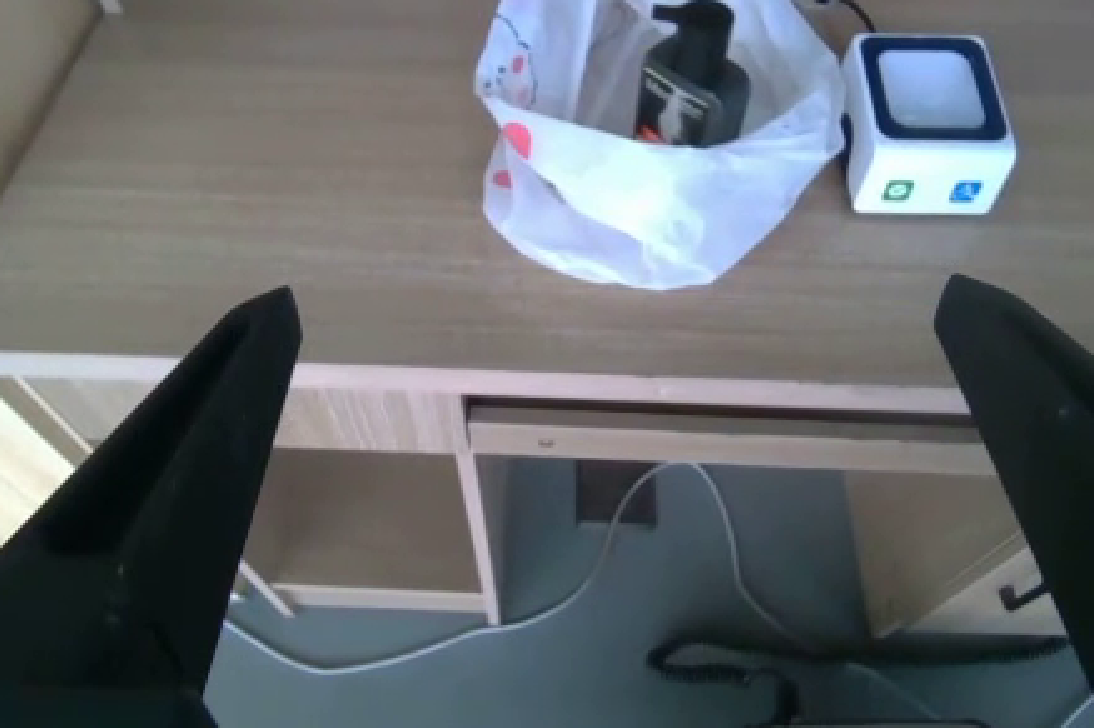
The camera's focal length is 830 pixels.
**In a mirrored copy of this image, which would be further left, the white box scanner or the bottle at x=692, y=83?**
The white box scanner

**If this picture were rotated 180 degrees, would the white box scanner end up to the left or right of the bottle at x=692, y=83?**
Left

